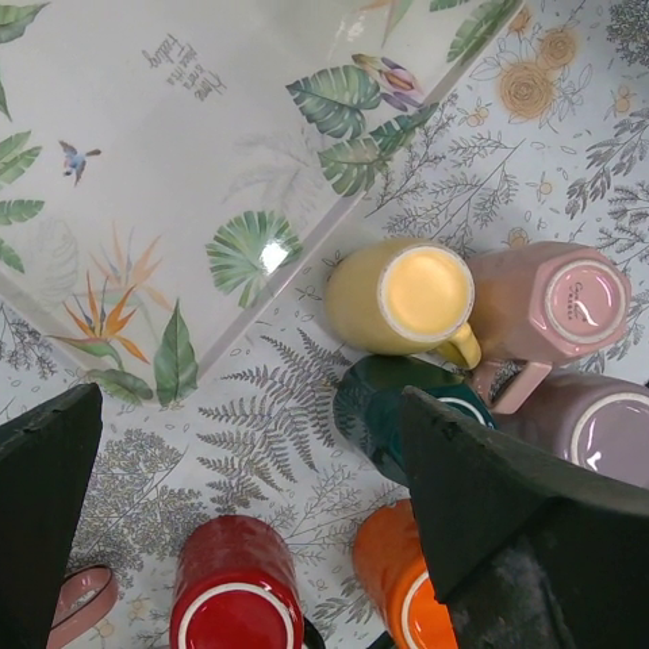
If a flashlight at the red mug at [237, 588] were aimed straight at the teal mug at [375, 381], which way across the photo would its beam point, left or right?
Answer: Right
If the teal mug at [375, 381] were packed so it is in the same image column as the red mug at [237, 588], would that mean pushing it right?
Answer: No
Printing this photo line by line beginning at the top, would the teal mug at [375, 381] start printing earlier than the red mug at [237, 588]?
Answer: Yes
Suppose the image is rotated 180 degrees. Which of the teal mug at [375, 381] or the red mug at [237, 588] would end up nearer the bottom edge?
Answer: The teal mug
